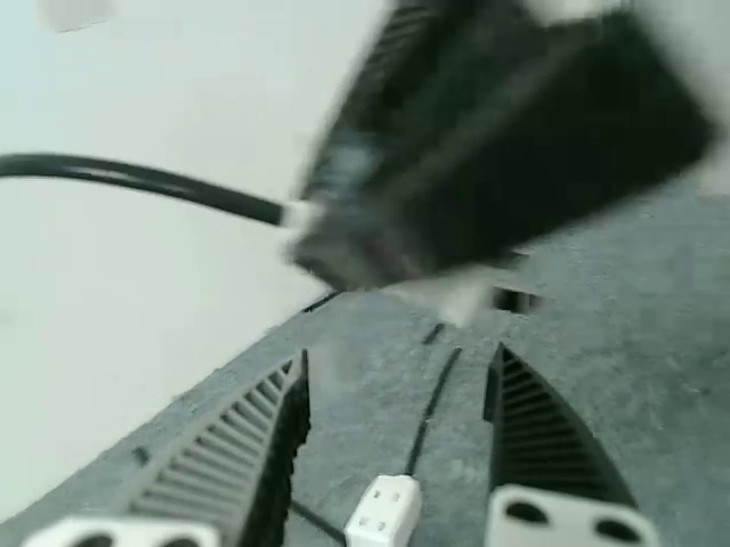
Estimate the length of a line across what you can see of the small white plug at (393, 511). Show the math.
Actual size ≈ 4.0 cm
Endpoints: (354, 511), (420, 511)
Size in the image = 420 − 354 = 66 px
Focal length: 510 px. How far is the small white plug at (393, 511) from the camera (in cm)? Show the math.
Depth = focal length × actual size ÷ size in the image = 510 × 4.0 ÷ 66 = 30.9 cm
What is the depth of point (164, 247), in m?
0.457
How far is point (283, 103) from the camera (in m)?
0.489
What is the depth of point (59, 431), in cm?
44.4
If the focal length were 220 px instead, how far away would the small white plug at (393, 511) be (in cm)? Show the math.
Depth = focal length × actual size ÷ size in the image = 220 × 4.0 ÷ 66 = 13.3 cm
